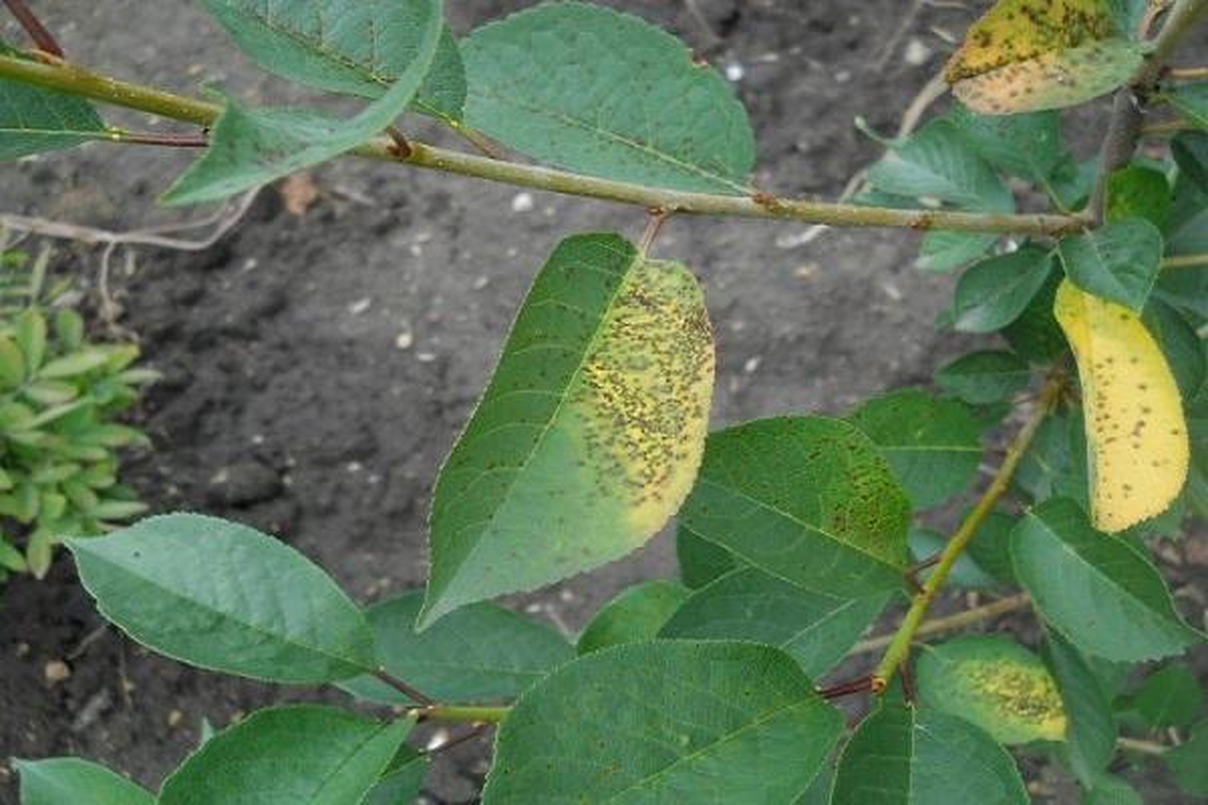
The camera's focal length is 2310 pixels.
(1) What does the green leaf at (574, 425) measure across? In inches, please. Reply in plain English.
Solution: Measured across, the green leaf at (574, 425) comes to 1.9in.
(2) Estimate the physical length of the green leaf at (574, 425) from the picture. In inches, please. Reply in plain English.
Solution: The object referred to as the green leaf at (574, 425) is roughly 3.7in long.
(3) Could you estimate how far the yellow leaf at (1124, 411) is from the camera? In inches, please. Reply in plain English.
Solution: The yellow leaf at (1124, 411) has a depth from the camera of 22.3in.
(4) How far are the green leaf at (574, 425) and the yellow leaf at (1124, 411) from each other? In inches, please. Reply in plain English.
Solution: The distance of the green leaf at (574, 425) from the yellow leaf at (1124, 411) is about 6.0in.
